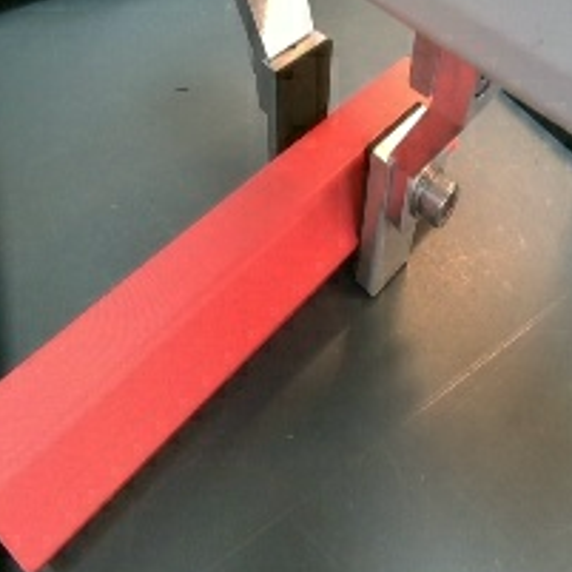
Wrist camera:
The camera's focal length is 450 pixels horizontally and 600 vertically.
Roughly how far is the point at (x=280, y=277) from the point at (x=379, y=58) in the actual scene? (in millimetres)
126 millimetres
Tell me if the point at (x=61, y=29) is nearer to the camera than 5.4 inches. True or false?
false
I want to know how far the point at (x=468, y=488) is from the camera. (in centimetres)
10.8 centimetres
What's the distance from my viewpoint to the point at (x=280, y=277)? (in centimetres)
12.0 centimetres
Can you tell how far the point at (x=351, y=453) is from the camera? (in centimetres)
11.5 centimetres
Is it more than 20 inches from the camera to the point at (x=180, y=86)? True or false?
false
